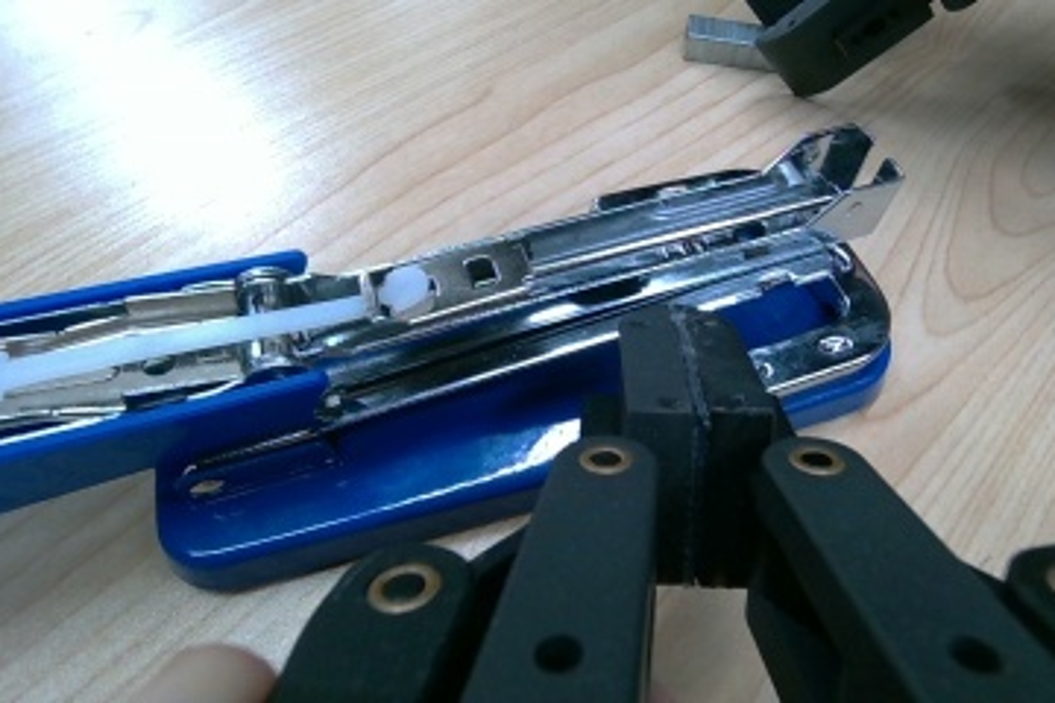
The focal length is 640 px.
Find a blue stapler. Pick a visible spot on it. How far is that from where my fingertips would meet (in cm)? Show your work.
Where the fingertips would meet: pixel (663, 363), depth ≈ 11.2 cm
Blue stapler: pixel (344, 408), depth ≈ 9.8 cm
Forward = object depth - fingertip depth = 9.8 - 11.2 = -1.4 cm
Right of the fingertips ≈ -5.0 cm
Down from the fingertips ≈ 0.7 cm
Total distance = sqrt(forward^2 + right^2 + down^2) = sqrt((-1.4)^2 + (-5.0)^2 + 0.7^2) = 5.2 cm
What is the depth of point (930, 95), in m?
0.194
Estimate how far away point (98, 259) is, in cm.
13.4
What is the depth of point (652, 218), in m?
0.115
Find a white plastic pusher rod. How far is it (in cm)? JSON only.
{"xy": [101, 355], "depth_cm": 8.4}
